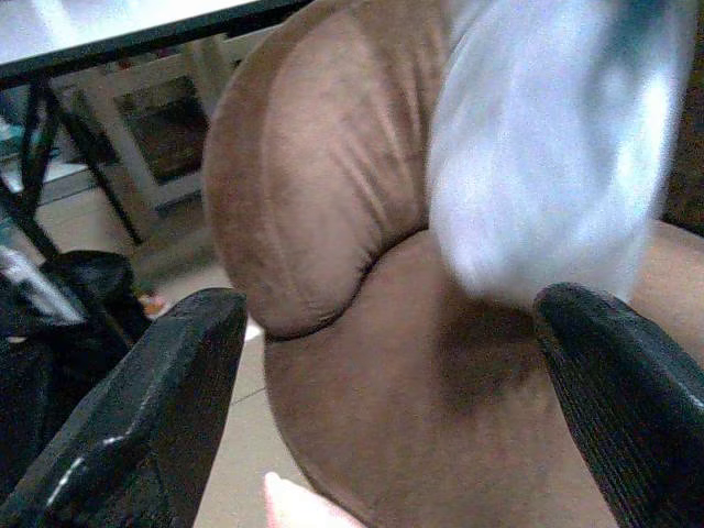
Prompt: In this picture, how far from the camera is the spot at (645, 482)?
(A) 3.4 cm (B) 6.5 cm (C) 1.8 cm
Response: (B)

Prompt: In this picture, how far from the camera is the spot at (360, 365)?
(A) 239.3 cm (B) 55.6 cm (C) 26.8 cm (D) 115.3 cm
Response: (B)

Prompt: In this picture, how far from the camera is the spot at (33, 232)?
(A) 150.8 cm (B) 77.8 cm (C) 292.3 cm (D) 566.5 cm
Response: (B)

